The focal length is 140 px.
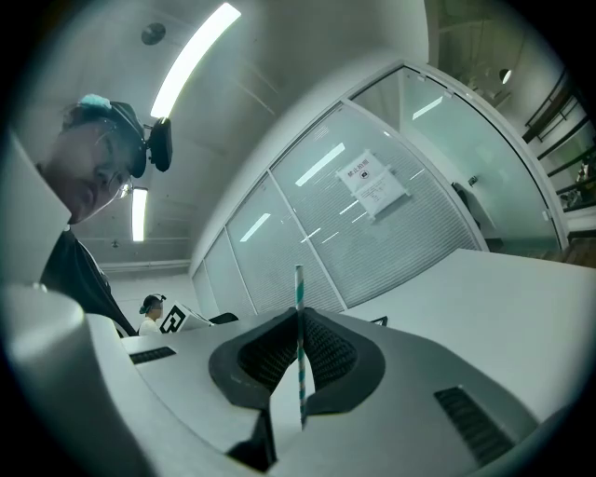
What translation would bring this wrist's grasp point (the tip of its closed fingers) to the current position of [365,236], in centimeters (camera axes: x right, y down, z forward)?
(48.3, -7.3, 88.0)

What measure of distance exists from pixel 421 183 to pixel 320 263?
982 millimetres

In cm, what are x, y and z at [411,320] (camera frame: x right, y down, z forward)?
(40.9, 30.6, 40.0)

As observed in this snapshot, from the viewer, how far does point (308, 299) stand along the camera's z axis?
121.9cm

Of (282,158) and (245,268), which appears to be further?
(245,268)

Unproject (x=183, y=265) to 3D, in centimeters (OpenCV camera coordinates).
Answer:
(-285.1, 63.8, 282.0)

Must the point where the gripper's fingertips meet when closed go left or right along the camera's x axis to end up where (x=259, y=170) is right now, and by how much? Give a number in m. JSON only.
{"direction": "left", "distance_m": 0.503}

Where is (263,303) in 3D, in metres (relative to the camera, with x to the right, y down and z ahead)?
(-0.442, 0.751, 1.527)

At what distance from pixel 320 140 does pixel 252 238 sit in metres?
1.294

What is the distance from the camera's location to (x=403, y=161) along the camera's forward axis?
82.2 centimetres

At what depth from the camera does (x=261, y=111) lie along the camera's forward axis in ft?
5.023

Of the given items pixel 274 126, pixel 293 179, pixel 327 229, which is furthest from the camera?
pixel 274 126

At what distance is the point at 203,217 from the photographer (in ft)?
7.930

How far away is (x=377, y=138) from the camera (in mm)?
909

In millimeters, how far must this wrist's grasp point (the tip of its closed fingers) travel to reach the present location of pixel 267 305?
1595

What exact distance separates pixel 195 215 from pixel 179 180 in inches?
35.98

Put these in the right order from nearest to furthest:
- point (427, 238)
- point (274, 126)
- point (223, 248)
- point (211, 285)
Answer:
point (427, 238)
point (274, 126)
point (223, 248)
point (211, 285)

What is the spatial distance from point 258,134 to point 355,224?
178.7 cm

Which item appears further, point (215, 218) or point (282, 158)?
point (215, 218)

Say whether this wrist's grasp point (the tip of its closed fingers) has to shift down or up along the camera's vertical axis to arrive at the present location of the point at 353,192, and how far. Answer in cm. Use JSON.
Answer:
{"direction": "up", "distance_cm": 41.2}

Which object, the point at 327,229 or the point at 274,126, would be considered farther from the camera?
the point at 274,126

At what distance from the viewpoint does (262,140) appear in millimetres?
1597

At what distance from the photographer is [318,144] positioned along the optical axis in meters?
1.189

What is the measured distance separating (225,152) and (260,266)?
6.407ft

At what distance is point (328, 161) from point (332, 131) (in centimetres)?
32.5

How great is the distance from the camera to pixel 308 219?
1.240 metres

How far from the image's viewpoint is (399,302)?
0.599 meters
